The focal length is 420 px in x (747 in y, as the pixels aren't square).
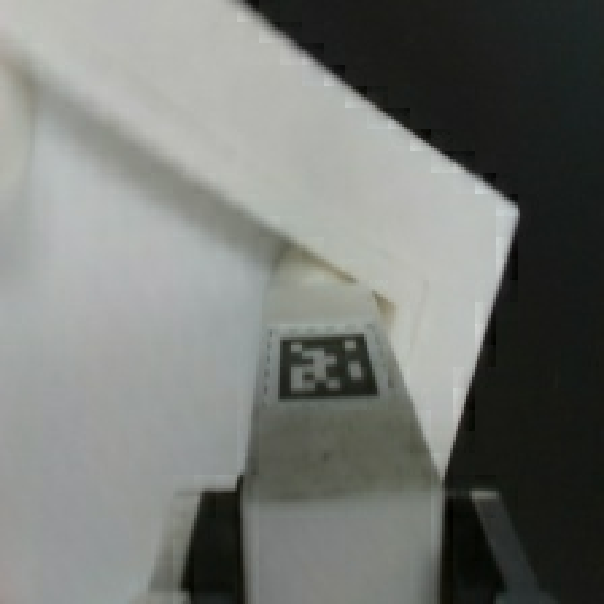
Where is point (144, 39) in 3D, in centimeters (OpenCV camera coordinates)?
(-4.2, -3.8, 11.2)

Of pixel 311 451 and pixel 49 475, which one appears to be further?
pixel 49 475

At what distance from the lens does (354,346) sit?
0.093m

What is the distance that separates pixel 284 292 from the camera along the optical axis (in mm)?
116

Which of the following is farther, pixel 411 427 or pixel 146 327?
pixel 146 327

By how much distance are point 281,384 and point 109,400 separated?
102 millimetres

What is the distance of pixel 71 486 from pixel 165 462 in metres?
0.037

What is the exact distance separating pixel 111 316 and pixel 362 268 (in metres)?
0.091

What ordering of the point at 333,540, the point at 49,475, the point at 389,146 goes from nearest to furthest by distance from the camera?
the point at 333,540
the point at 389,146
the point at 49,475

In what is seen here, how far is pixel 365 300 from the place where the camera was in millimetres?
125

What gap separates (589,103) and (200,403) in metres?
0.151

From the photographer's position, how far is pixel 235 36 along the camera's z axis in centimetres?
11.3

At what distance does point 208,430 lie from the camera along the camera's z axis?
0.163 m

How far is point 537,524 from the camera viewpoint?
179mm

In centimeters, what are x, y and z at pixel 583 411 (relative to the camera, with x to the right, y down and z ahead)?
(11.0, 2.6, 17.0)

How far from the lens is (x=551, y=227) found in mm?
156

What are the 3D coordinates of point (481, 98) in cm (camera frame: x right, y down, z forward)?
(6.0, -3.8, 14.7)

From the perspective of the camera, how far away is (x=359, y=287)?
0.419 ft

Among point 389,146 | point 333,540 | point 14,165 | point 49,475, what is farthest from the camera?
point 49,475

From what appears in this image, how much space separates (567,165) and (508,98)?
2.7cm

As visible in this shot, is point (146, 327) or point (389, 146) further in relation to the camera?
point (146, 327)

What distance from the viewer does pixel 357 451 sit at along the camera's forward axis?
0.238ft

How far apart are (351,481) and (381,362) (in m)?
0.024
